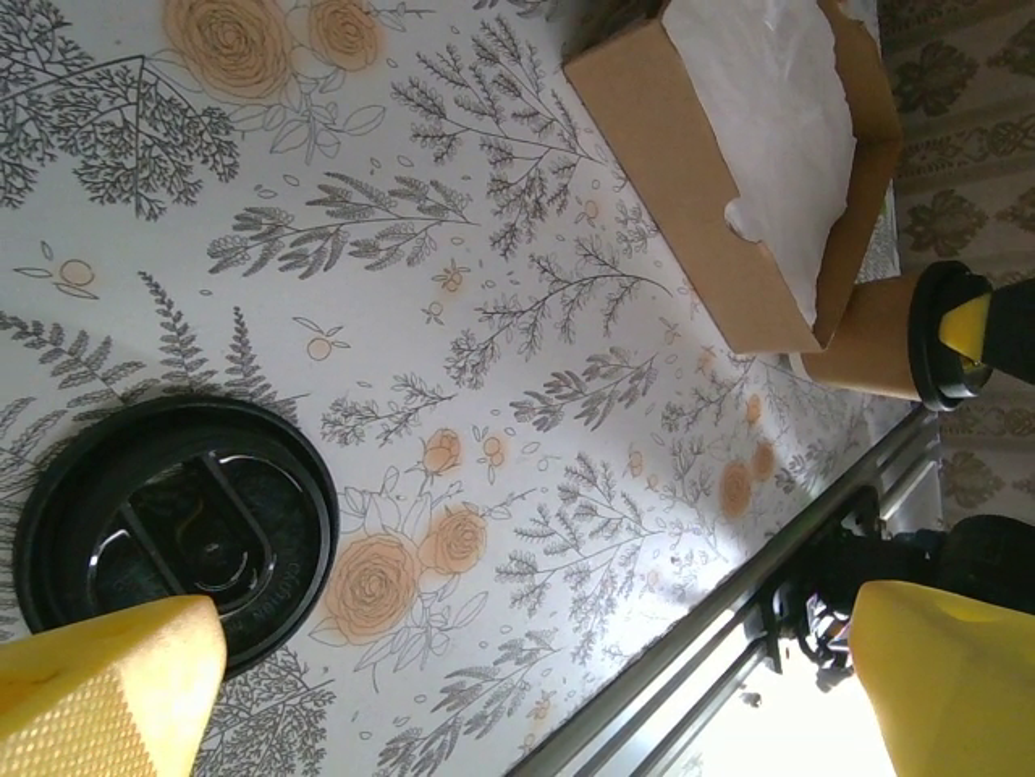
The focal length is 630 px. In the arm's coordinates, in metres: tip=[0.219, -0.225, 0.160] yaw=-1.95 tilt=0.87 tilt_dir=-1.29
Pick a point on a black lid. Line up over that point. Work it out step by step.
Black lid: at (188, 494)
Spot straight below the gripper: (246, 522)
Error right in the picture ≈ -0.016 m
Error up in the picture ≈ 0.010 m
Picture right, in the arm's axes = (cos(yaw), sin(yaw)) = (cos(-1.95), sin(-1.95)) = (-0.370, -0.929)
Picture up, in the arm's axes = (-sin(yaw), cos(yaw)) = (0.929, -0.370)
Move = error right × picture right + error up × picture up = -0.016 × (-0.370, -0.929) + 0.010 × (0.929, -0.370) = (0.015, 0.011) m
Target = tip + move = (0.219, -0.225) + (0.015, 0.011) = (0.234, -0.214) m
Length of the move = √(0.015² + 0.011²) = 0.019 m
Lined up to begin with (within 0.02 m)? 0.019 < 0.02, so yes
